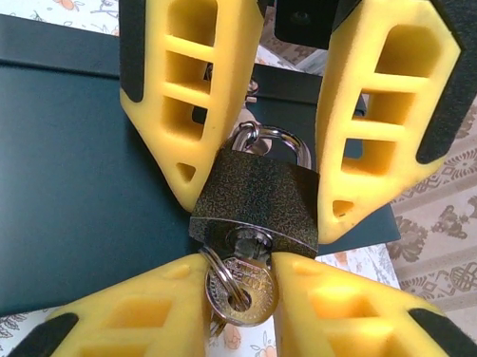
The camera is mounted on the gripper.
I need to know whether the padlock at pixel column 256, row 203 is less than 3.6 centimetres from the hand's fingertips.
Yep
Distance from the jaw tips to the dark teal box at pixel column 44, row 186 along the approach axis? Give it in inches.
0.4 inches from the fingertips.
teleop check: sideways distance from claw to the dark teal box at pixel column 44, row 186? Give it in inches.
2.0 inches to the left, roughly.
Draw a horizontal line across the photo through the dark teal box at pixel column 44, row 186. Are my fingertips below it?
Yep.
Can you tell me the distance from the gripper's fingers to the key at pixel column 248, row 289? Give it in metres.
approx 0.012 metres
